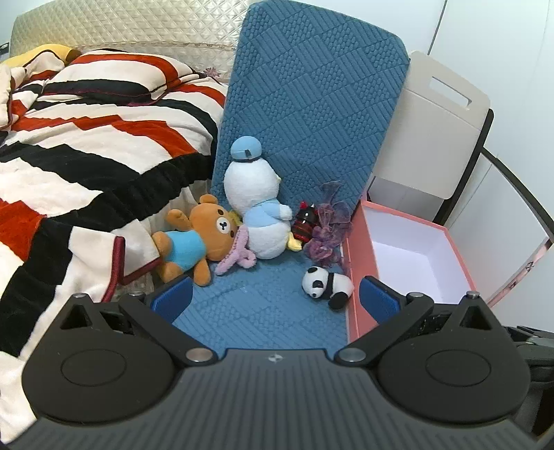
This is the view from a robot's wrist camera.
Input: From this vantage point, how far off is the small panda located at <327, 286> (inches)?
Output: It's roughly 20.0 in from the lens.
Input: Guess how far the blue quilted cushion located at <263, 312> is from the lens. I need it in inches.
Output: Estimated at 18.7 in.
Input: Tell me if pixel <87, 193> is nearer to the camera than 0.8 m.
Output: Yes
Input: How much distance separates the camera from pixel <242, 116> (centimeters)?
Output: Looks like 55.9 cm.
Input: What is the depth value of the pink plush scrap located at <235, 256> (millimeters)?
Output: The pink plush scrap located at <235, 256> sits about 520 mm away.
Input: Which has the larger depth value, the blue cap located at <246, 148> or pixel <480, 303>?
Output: The blue cap located at <246, 148> is more distant.
